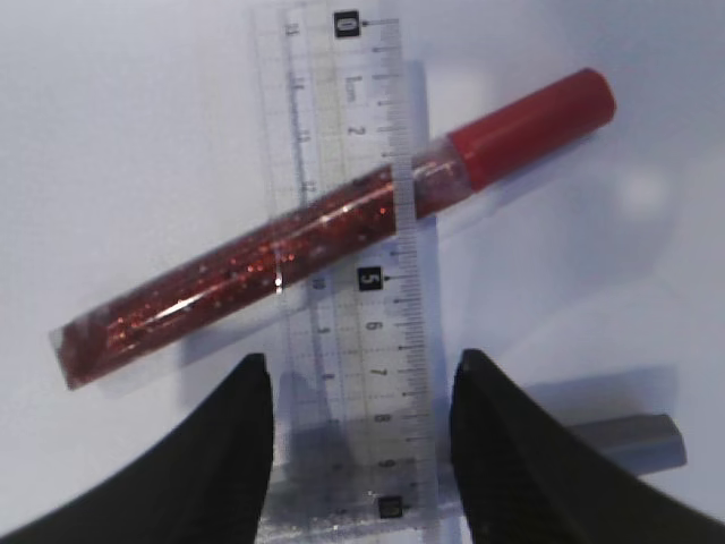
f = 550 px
### Check whether the end effector's approach axis comes within 1.6cm of the red glitter glue tube near (295, 244).
no

### I'm teleoperating. How do I nudge the gripper in its own frame to get to the grey glue tube near (634, 439)? Use centimetres. Number only. Count left and up and forward as positive.
[-6.1, -1.6, -0.6]

### How far does the hand need to go straight ahead to be even with the red glitter glue tube near (295, 244)? Use centimetres. Number only.
1.1

